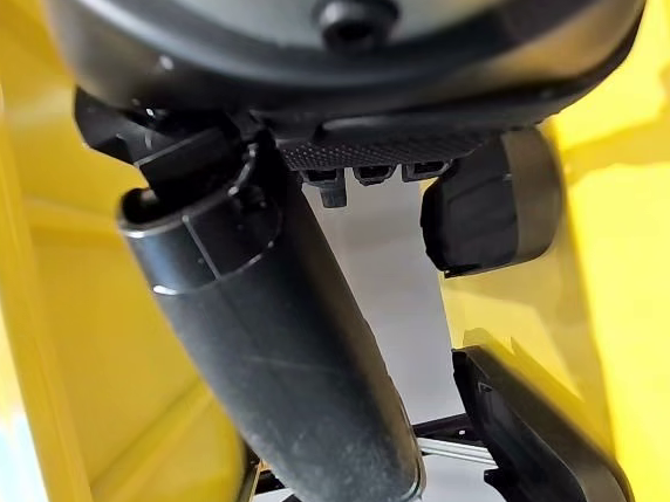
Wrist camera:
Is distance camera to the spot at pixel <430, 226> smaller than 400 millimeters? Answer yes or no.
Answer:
No
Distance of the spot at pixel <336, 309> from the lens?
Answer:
That's 72 millimeters.
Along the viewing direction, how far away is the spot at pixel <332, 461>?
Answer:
About 77 millimeters.
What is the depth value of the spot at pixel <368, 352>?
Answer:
77 millimeters.
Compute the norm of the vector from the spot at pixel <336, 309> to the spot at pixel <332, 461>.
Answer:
Straight line: 35 millimeters.
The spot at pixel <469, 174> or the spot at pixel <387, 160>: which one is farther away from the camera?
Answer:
I think the spot at pixel <469, 174>.
